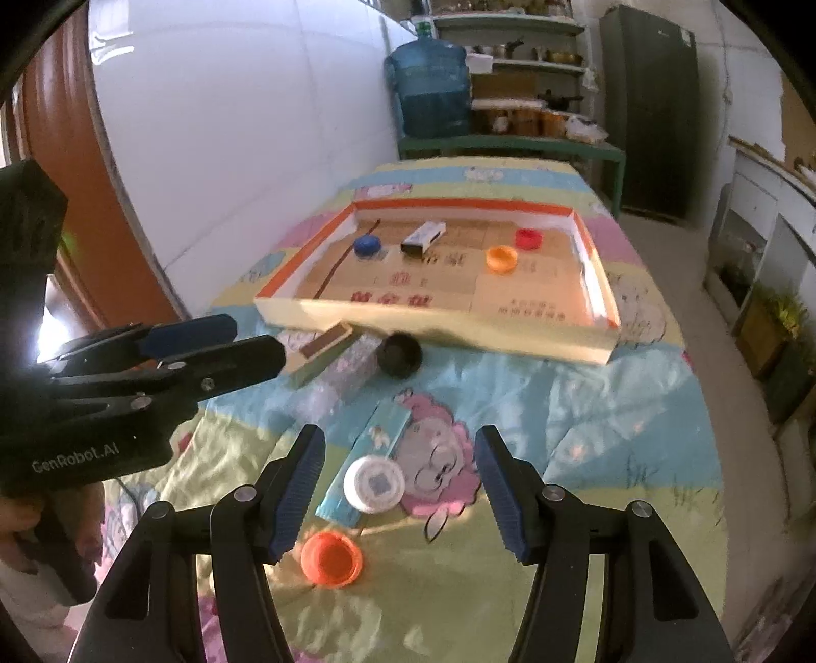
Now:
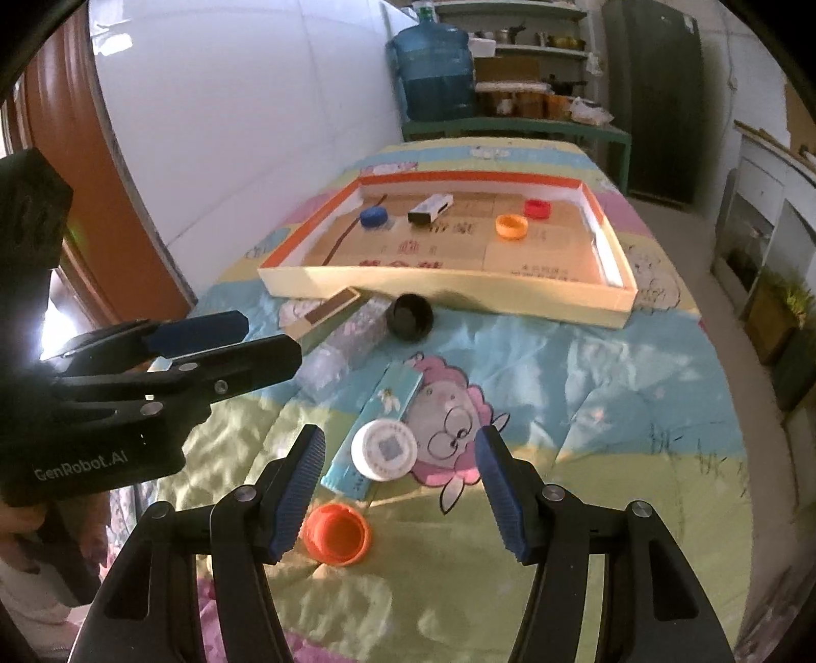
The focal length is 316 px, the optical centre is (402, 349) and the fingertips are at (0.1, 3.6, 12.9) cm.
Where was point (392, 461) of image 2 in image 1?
[381, 495]
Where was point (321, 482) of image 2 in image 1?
[316, 511]
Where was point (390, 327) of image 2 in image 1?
[381, 364]
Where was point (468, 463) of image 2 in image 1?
[452, 496]
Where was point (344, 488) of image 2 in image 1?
[337, 518]
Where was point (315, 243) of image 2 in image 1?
[310, 270]
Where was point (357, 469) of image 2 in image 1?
[349, 502]
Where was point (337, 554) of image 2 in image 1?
[331, 576]
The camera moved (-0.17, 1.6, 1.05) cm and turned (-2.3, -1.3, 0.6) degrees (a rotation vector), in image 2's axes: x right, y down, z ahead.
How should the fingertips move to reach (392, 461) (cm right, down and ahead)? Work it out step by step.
Same point in image 1: (381, 495)
Lens distortion: too large to triangulate
Depth ≈ 13.8 cm
Right of the camera ≈ -0.4 cm
Down from the camera ≈ 5.1 cm
From the fingertips = (right, down, depth) - fingertips = (-0.4, 5.1, 13.8) - (0.1, 3.6, 12.9) = (-0.5, 1.5, 0.9) cm
Would the fingertips close on that exact spot? maybe
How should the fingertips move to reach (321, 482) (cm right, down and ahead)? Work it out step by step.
Same point in image 1: (316, 511)
Lens distortion: too large to triangulate
Depth ≈ 14.2 cm
Right of the camera ≈ -4.0 cm
Down from the camera ≈ 6.5 cm
From the fingertips = (right, down, depth) - fingertips = (-4.0, 6.5, 14.2) - (0.1, 3.6, 12.9) = (-4.1, 2.9, 1.3) cm
Would the fingertips close on that exact spot? no
